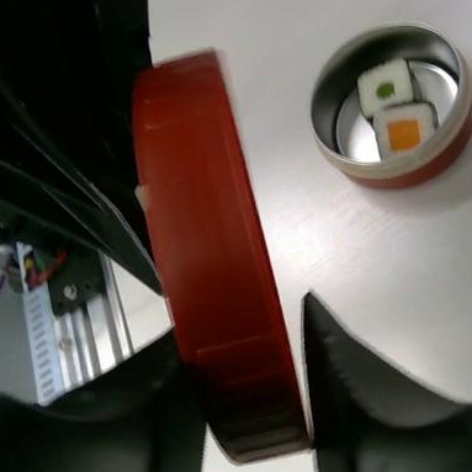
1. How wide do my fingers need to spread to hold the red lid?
Approx. 2.1 centimetres
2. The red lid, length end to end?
Approx. 9.1 centimetres
